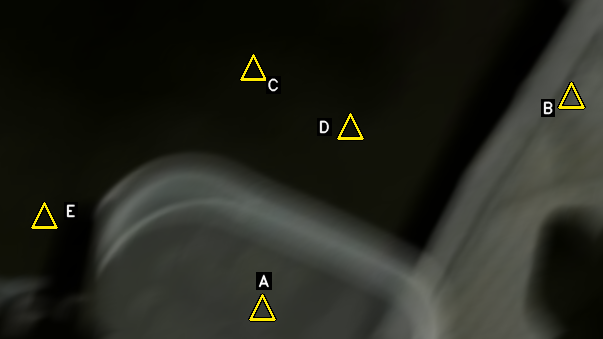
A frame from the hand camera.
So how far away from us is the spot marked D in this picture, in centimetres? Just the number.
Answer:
20.5
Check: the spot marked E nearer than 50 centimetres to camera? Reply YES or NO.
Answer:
YES
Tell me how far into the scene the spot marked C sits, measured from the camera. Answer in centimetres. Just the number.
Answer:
19.3
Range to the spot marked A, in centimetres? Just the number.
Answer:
21.9
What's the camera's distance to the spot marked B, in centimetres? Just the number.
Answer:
20.2
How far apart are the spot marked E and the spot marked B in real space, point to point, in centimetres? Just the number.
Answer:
12.9
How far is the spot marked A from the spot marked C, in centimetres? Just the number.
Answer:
6.7
